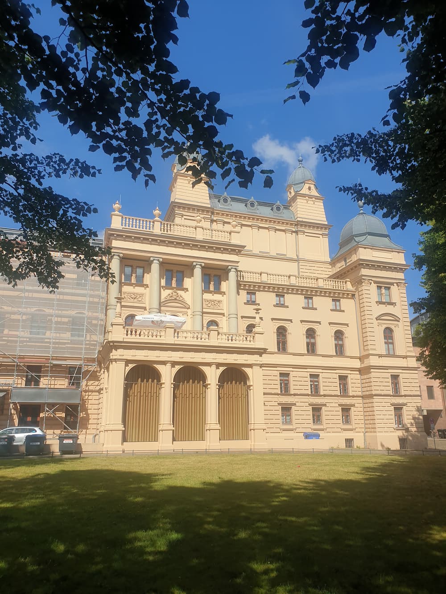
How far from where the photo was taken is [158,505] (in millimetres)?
9836

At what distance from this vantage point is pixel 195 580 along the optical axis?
18.5ft

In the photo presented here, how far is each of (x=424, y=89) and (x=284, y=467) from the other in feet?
46.6

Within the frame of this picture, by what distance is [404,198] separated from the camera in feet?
46.8

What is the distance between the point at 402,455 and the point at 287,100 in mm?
25312

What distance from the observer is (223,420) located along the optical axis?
31.4 metres

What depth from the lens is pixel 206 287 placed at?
130ft

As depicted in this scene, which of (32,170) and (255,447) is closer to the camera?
(32,170)

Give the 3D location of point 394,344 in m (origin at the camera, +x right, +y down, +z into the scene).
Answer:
(16.33, 4.56, 42.88)

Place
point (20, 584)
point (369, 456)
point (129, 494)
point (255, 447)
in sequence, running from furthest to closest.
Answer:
1. point (255, 447)
2. point (369, 456)
3. point (129, 494)
4. point (20, 584)

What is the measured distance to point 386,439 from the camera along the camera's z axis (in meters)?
38.9

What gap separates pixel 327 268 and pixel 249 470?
34.9m

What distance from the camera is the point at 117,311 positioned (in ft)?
108

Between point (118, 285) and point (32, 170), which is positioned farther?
point (118, 285)

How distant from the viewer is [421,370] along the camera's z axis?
62031mm

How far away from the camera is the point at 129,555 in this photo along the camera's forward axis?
6.48 m

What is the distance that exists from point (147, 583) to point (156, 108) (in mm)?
7063

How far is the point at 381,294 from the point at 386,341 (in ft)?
15.4

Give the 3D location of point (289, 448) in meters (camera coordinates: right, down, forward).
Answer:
(4.66, 10.69, 31.56)

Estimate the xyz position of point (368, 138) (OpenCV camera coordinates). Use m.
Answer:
(4.70, -5.12, 14.53)

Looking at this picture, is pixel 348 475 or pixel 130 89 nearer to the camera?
pixel 130 89

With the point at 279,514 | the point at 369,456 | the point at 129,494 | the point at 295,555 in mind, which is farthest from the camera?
the point at 369,456

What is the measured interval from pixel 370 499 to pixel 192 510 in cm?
449
